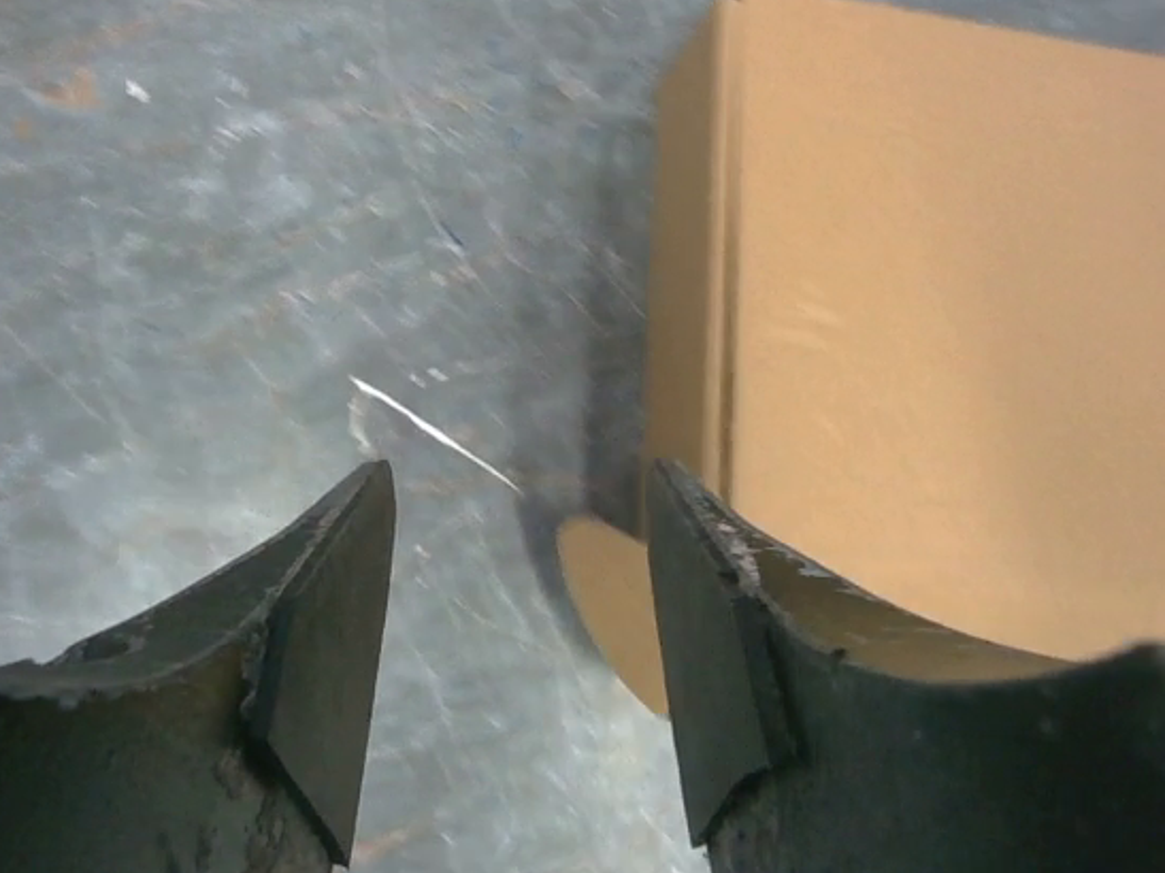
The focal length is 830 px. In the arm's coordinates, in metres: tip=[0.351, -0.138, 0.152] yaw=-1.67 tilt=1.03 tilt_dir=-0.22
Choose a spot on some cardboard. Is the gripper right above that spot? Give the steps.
Cardboard: pixel (919, 360)
Going straight down, the gripper lands at: (435, 485)
Gap right in the picture ≈ 0.140 m
Gap up in the picture ≈ 0.035 m
Picture right, in the arm's axes = (cos(yaw), sin(yaw)) = (cos(-1.67), sin(-1.67)) = (-0.099, -0.995)
Picture up, in the arm's axes = (-sin(yaw), cos(yaw)) = (0.995, -0.099)
Move = gap right × picture right + gap up × picture up = 0.140 × (-0.099, -0.995) + 0.035 × (0.995, -0.099) = (0.021, -0.143) m
Goal = tip + move = (0.351, -0.138) + (0.021, -0.143) = (0.372, -0.281) m
Length of the move = √(0.021² + (-0.143)²) = 0.145 m
Lined up (within 0.02 m)? 0.145 ≥ 0.02, so no
